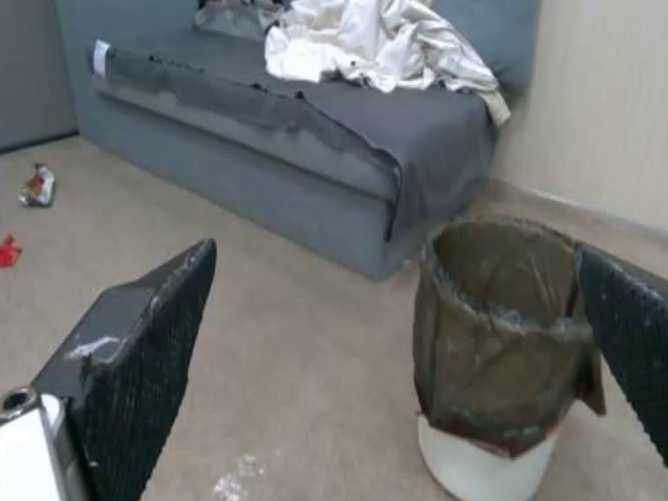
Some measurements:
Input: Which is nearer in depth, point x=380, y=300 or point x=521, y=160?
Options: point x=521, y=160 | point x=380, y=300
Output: point x=380, y=300
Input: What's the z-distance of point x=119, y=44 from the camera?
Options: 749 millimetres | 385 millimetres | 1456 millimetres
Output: 1456 millimetres
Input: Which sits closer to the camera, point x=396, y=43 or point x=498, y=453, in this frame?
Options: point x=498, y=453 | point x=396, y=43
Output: point x=498, y=453
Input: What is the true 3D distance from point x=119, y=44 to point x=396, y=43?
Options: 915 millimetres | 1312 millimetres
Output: 915 millimetres
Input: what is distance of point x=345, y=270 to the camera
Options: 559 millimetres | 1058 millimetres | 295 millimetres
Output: 1058 millimetres
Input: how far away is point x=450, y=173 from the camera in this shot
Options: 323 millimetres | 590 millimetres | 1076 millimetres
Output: 1076 millimetres
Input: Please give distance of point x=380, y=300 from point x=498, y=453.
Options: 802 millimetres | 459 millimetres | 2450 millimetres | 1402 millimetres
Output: 459 millimetres
